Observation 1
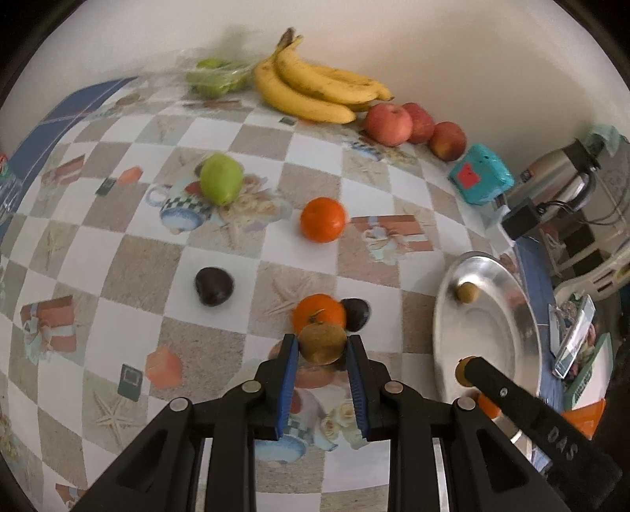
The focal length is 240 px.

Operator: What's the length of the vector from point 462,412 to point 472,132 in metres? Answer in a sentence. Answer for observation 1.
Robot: They're about 0.570 metres apart.
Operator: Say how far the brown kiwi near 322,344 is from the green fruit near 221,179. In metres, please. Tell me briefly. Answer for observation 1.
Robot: Just about 0.153 metres.
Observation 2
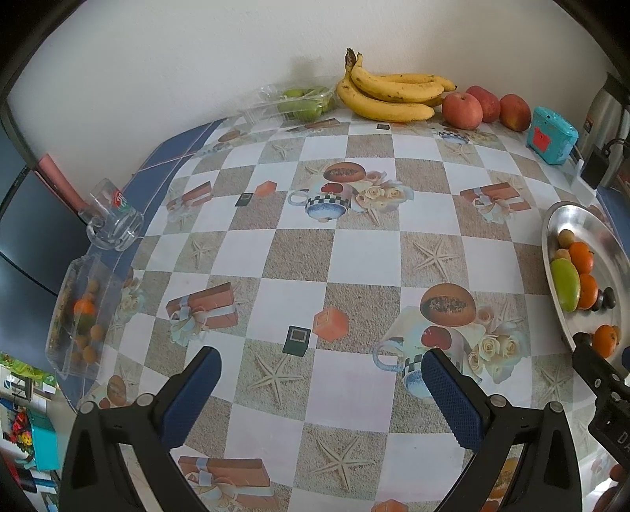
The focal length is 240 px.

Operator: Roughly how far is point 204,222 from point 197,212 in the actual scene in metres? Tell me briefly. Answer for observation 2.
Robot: 0.032 metres
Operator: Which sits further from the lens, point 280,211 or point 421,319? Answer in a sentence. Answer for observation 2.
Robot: I'd go with point 280,211.
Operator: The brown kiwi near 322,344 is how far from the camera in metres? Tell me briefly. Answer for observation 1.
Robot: Roughly 0.123 metres.
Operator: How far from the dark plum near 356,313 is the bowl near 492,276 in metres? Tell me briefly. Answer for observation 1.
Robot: Close to 0.217 metres.
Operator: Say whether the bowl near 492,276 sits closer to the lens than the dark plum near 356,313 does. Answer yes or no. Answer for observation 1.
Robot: no
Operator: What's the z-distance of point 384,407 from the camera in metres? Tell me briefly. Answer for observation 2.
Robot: 0.161 metres.
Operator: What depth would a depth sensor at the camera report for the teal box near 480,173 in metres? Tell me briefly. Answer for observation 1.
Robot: About 0.294 metres from the camera.
